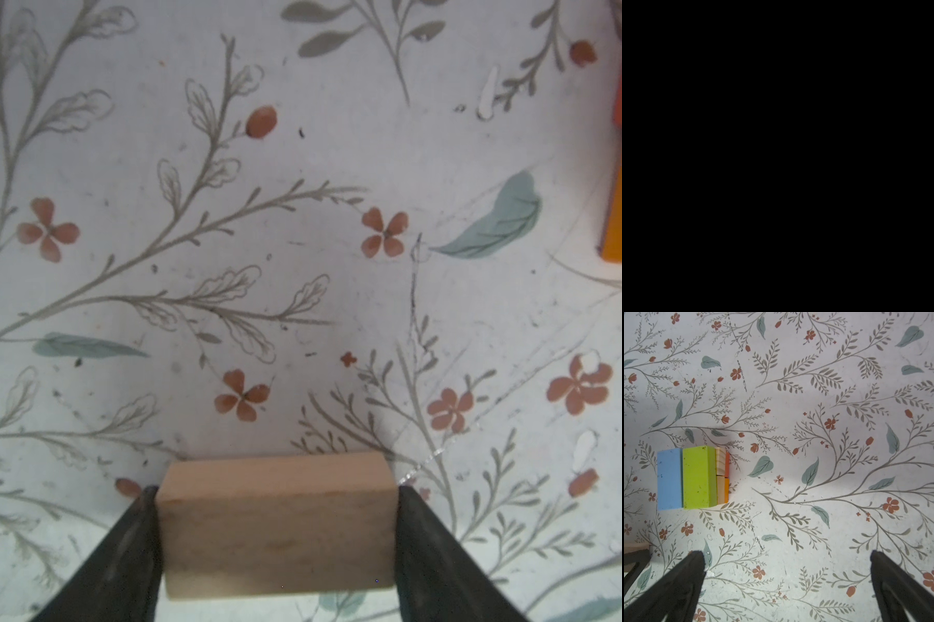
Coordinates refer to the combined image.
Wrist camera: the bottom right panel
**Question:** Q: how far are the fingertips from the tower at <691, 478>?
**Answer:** 5.3 inches

